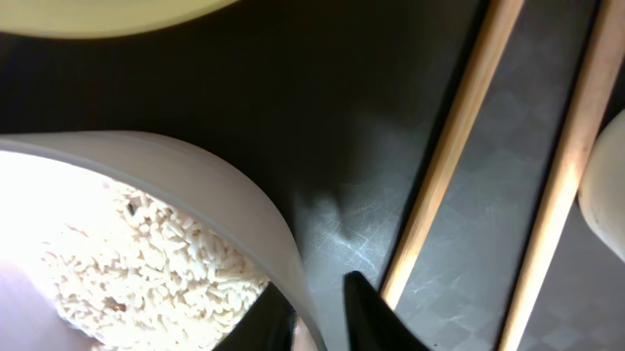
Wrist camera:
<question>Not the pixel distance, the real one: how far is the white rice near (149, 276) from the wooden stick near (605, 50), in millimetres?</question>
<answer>around 148 millimetres</answer>
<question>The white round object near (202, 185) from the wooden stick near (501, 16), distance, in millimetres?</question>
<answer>around 87 millimetres</answer>
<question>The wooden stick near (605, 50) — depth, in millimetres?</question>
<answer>around 84 millimetres</answer>
